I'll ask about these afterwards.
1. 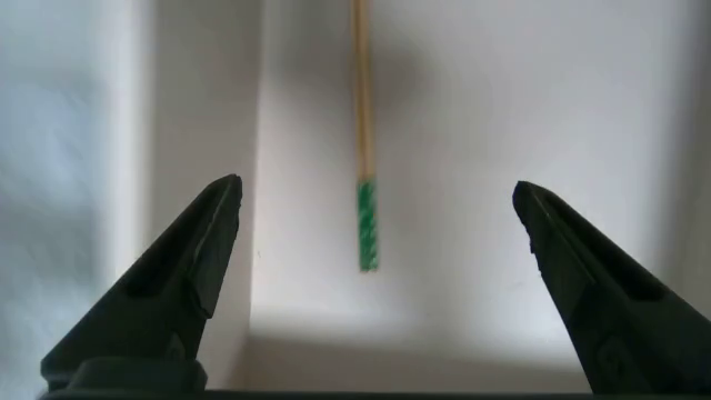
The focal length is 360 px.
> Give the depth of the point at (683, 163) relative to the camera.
256 mm.
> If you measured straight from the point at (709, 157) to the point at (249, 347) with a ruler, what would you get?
378 mm.
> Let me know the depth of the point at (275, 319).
307 mm.
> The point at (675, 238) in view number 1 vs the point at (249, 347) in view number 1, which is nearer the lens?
The point at (675, 238) in view number 1.
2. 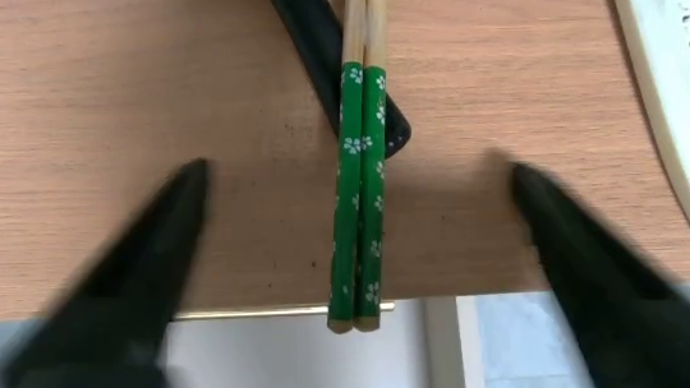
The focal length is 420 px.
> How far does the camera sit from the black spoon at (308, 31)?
148 mm.
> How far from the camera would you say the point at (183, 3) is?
163 mm.
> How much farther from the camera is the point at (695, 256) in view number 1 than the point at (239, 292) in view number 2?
102 mm.
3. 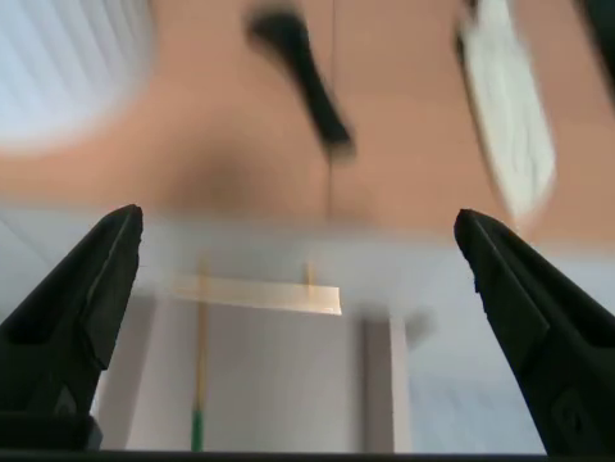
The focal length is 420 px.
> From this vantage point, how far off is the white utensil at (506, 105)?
309 mm.
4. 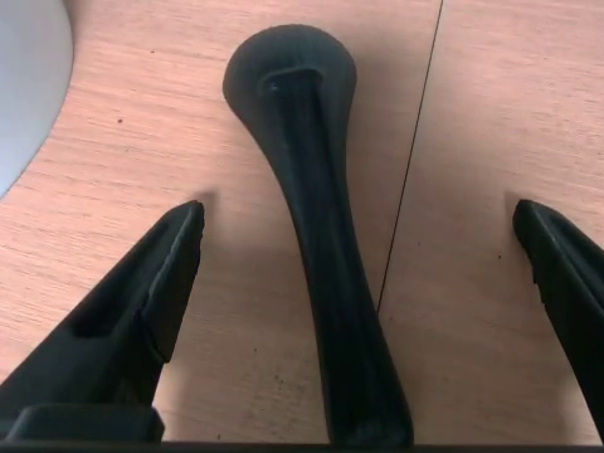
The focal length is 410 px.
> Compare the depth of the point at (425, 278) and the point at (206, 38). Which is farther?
The point at (206, 38).
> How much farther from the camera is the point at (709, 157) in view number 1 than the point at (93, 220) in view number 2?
100 mm.
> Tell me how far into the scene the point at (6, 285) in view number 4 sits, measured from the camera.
147 mm.
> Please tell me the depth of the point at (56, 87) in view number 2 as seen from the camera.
152 mm.
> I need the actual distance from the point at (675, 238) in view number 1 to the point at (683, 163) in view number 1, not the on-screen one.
54 mm.
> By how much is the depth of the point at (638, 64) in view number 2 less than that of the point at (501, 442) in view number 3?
755 mm.
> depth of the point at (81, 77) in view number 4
167 mm.
